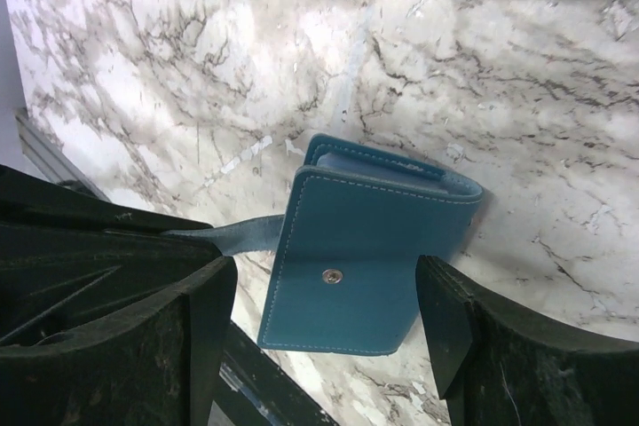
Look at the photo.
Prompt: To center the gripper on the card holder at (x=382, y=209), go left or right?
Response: right

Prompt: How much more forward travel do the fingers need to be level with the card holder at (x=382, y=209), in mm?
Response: 15

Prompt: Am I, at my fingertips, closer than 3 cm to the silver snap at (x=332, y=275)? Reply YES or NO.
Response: YES

